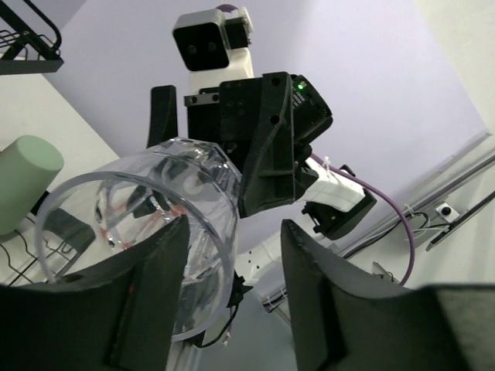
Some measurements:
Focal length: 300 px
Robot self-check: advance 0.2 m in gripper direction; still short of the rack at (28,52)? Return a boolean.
true
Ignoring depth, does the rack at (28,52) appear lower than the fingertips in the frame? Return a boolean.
False.
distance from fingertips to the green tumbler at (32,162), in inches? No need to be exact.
My estimate: 14 in.
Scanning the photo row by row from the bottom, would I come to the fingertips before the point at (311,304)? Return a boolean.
False.
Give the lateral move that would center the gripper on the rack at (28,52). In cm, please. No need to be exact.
29 cm to the left, approximately.
